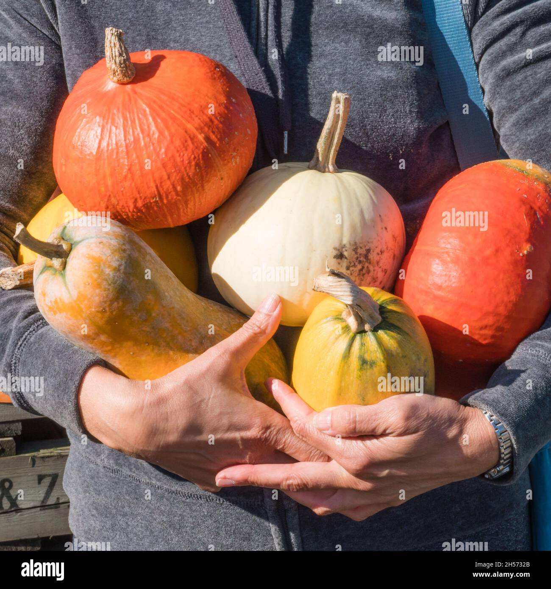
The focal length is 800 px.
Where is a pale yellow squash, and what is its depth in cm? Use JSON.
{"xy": [360, 348], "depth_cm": 52.7}
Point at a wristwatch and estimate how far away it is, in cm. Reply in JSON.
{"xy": [502, 448], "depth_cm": 53.4}
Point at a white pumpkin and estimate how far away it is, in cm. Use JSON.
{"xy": [304, 229], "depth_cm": 55.5}
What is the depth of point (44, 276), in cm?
54.2
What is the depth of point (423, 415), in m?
0.512
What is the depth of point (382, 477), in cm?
54.4
